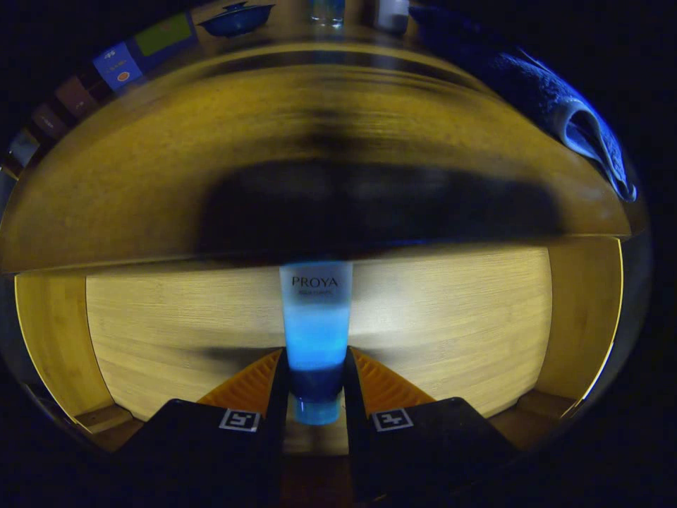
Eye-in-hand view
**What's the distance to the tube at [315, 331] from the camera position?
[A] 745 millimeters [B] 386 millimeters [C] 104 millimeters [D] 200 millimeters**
C

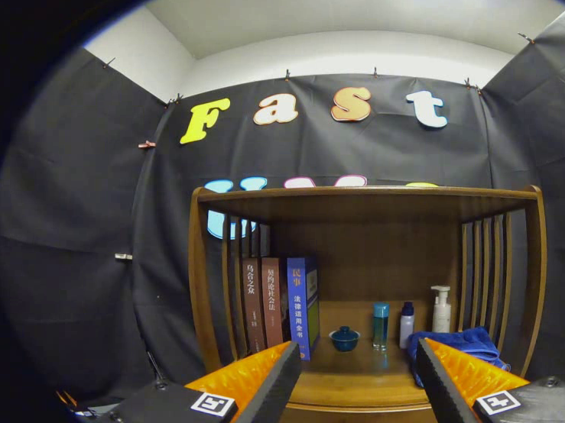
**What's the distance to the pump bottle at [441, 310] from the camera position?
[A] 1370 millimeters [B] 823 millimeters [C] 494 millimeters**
C

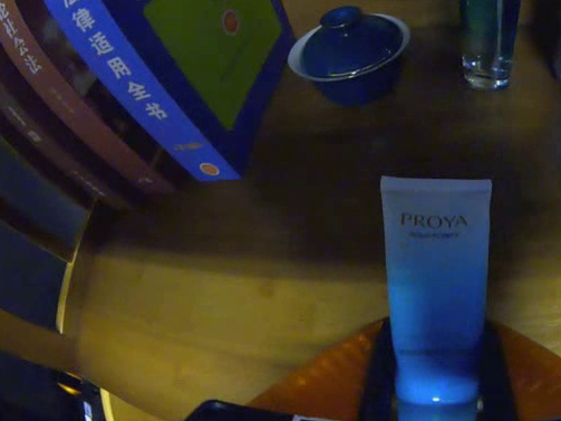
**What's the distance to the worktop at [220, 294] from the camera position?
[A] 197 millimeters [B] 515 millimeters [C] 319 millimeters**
A

